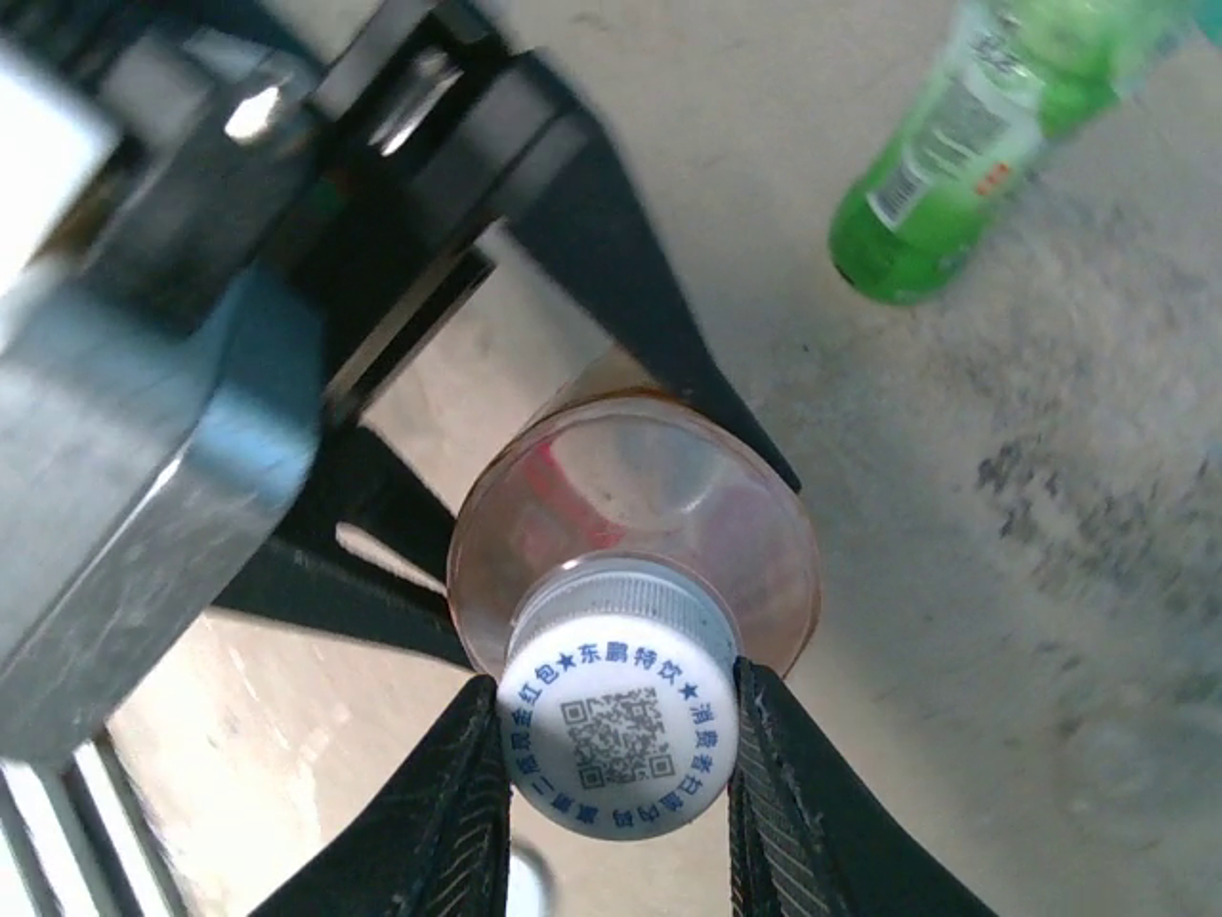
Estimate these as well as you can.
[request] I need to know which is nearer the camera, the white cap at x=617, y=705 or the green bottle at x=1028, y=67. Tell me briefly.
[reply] The white cap, I think.
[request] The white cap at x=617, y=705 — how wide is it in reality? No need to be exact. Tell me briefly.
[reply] Approximately 3 cm.
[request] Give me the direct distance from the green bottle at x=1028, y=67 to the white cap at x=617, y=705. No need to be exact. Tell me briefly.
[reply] About 26 cm.
